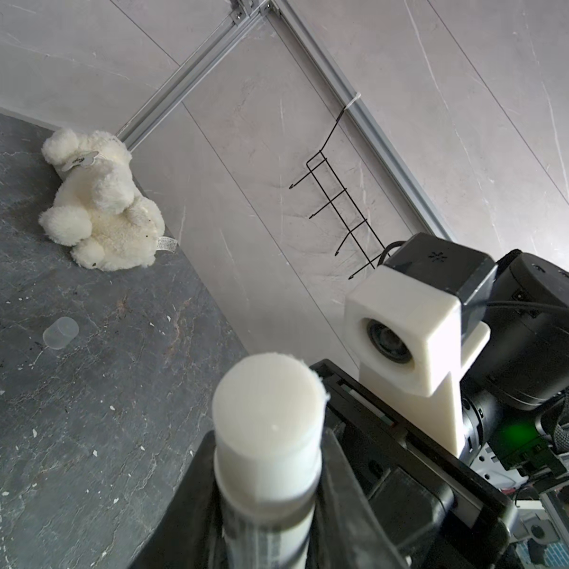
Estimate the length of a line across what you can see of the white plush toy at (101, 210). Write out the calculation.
True size ≈ 20.8 cm
Opposite edges: (99, 269), (106, 132)
Apparent size = √((106 - 99)² + (269 - 132)²) = 137 px
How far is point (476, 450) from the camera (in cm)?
17.7
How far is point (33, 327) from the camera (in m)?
0.344
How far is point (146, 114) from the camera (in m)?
0.740
